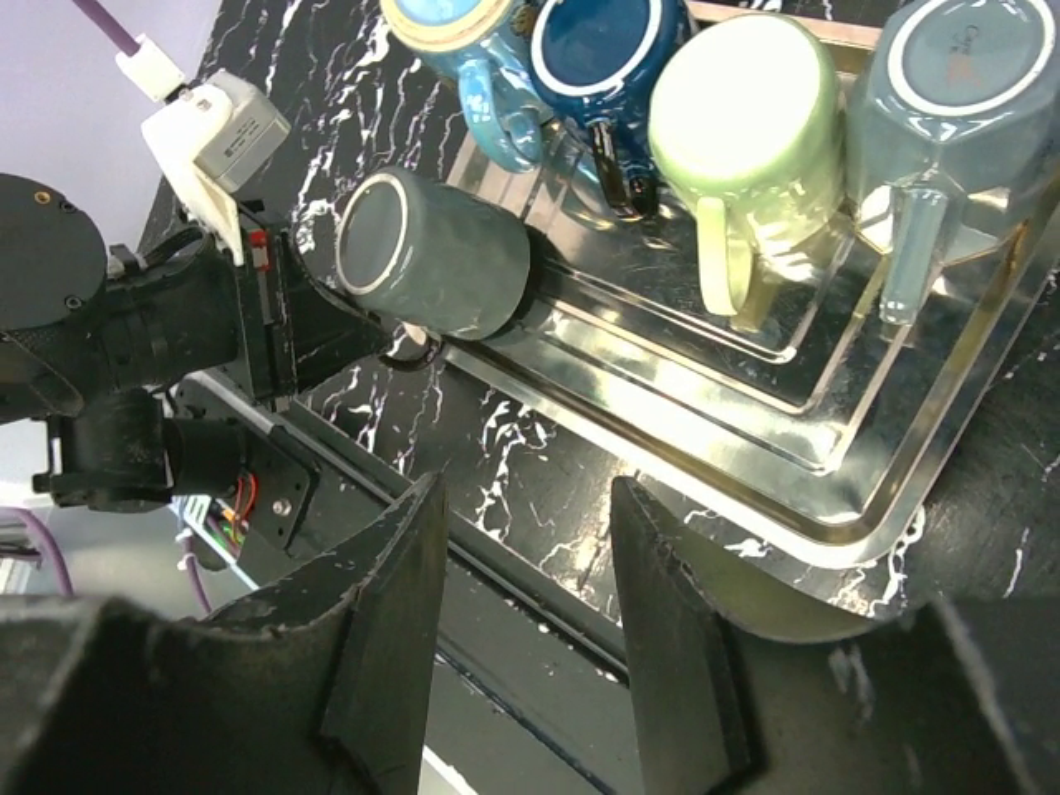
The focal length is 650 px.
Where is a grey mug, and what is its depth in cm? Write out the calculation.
Location: (439, 257)
Endpoints: (340, 222), (523, 288)
Span in pixels = √((523 − 340)² + (288 − 222)²) = 195 px
True span ≈ 11.6 cm
Depth = focal length × true span / span in pixels = 650 × 11.6 / 195 = 38.7 cm
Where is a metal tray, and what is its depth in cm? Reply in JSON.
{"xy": [928, 448], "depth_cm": 30.4}
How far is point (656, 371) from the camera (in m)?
0.379
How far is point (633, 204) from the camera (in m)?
0.375
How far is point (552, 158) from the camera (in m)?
0.425
